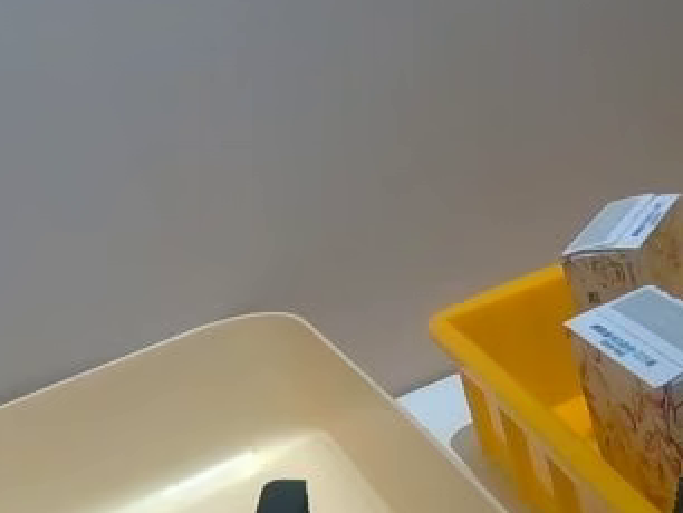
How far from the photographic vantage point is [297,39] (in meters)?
0.454

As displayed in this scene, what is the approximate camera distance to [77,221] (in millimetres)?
450

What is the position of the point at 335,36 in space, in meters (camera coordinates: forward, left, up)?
(0.458, 0.002, 0.110)

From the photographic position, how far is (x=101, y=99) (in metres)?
0.439

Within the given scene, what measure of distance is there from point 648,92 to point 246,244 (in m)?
0.248

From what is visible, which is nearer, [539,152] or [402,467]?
[402,467]

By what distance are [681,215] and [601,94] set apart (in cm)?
15.0

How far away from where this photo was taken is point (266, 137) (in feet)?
1.513

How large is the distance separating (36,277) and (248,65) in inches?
5.76

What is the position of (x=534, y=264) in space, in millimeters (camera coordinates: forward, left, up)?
(516, -115, -4)

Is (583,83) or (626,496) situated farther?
(583,83)

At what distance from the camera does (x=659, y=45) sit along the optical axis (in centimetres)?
50.2

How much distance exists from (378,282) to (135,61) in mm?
166

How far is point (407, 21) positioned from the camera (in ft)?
1.523

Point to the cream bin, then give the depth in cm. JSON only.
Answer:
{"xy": [353, 496], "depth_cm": 41.2}

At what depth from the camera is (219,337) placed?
46.9cm

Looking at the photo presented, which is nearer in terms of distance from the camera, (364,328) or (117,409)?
(117,409)

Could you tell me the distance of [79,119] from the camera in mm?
439
